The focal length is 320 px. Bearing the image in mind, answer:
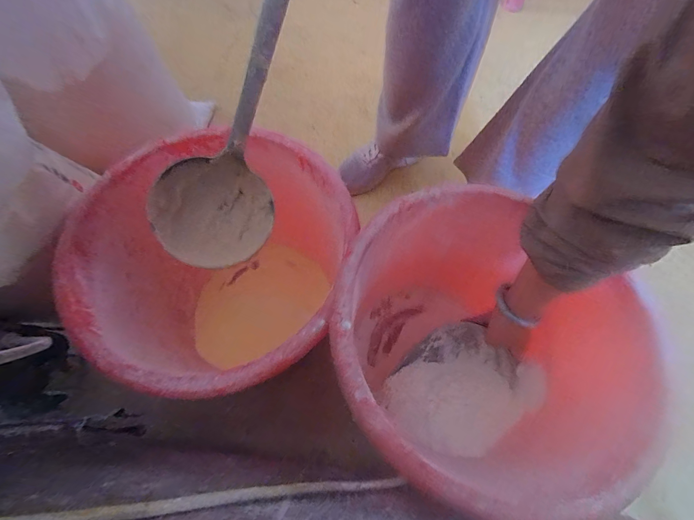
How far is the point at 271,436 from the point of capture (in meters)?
0.590

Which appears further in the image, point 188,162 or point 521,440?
point 521,440

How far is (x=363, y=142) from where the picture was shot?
831mm

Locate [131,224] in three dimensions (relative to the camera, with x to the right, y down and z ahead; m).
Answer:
(-0.308, -0.051, 0.463)

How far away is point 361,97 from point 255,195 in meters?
0.659

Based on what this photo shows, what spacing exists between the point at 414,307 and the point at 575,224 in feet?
1.203

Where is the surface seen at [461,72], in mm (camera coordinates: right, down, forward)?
(191, -313, 538)

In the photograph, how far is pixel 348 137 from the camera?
32.54 inches

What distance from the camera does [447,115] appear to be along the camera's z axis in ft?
1.991

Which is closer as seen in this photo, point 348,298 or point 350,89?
point 348,298

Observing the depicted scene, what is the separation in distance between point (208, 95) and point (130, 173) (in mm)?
791

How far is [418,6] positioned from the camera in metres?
0.433

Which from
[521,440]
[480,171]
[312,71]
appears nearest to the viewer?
[521,440]

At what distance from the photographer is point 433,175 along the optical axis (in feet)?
2.590

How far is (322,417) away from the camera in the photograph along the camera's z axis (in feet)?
2.042

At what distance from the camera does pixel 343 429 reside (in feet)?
2.019

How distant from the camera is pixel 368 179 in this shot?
2.331 feet

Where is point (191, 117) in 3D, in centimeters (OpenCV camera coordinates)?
(-46.8, -42.7, 97.2)

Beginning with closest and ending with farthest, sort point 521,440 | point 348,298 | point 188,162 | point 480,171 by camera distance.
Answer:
point 348,298 → point 188,162 → point 521,440 → point 480,171

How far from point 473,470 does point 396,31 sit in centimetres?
61.2

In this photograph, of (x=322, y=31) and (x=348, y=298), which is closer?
(x=348, y=298)

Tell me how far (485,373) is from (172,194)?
50.1 cm

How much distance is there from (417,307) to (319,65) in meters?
0.720
